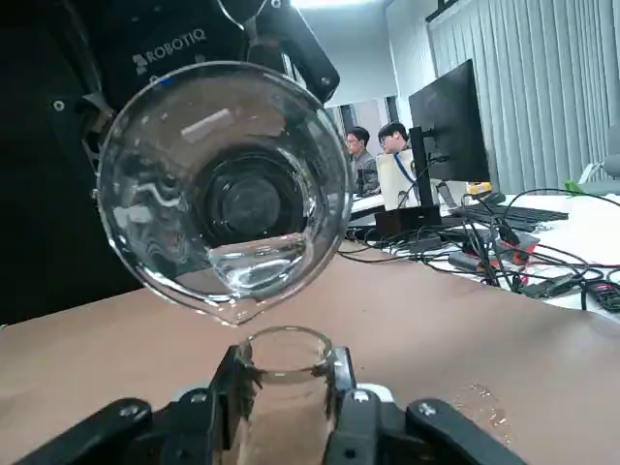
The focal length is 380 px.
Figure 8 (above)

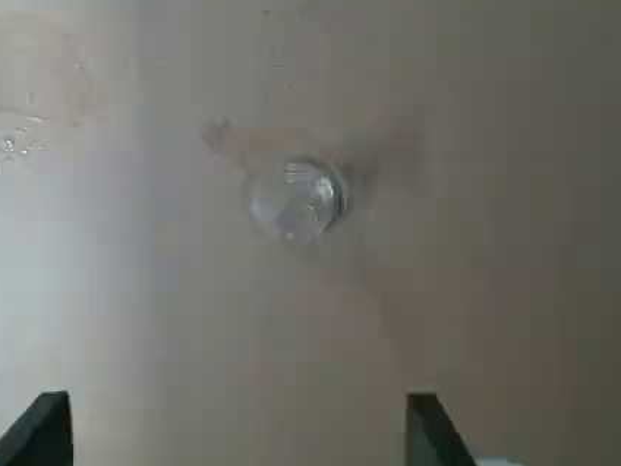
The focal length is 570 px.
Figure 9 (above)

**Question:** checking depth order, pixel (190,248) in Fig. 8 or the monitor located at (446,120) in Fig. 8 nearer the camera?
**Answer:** pixel (190,248) in Fig. 8

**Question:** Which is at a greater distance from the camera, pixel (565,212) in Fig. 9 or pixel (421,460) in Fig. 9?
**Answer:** pixel (565,212) in Fig. 9

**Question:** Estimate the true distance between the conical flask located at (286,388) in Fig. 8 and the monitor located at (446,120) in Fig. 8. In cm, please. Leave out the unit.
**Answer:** 118.1

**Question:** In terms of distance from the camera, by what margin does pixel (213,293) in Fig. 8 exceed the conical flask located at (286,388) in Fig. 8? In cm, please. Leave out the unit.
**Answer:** 7.1

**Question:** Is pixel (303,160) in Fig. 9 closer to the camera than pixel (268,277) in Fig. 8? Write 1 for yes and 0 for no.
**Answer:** 0

